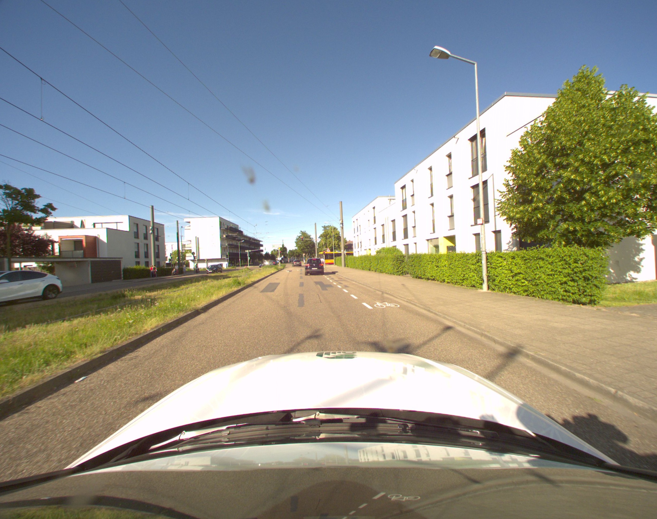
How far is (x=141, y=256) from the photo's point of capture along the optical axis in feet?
125

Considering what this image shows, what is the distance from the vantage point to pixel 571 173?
6236 mm

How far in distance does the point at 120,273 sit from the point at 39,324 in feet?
90.3

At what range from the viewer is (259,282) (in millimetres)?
16265

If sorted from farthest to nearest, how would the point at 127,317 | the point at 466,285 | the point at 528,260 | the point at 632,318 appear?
the point at 466,285, the point at 528,260, the point at 127,317, the point at 632,318

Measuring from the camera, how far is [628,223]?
20.6ft

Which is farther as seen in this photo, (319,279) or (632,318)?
(319,279)

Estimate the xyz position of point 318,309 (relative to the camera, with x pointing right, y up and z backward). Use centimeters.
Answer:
(-43, -151, -732)

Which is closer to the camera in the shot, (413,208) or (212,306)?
(212,306)

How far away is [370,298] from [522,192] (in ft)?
20.6

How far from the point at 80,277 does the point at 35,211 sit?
1243 cm

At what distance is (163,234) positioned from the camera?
4482cm

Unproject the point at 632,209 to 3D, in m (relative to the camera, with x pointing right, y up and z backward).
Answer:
(7.97, 1.27, -6.54)

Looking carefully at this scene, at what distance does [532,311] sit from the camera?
5649 mm

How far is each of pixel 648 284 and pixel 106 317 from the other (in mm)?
16266

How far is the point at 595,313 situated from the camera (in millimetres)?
5120

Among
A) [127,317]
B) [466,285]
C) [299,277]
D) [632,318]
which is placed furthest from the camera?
[299,277]

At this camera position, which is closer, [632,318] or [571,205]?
[632,318]

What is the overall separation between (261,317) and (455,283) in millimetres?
8998

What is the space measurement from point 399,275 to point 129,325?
579 inches

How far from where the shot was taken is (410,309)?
277 inches

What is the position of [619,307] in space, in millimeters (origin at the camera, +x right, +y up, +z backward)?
(6369, -1080, -5464)

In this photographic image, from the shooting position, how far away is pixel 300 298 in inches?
369
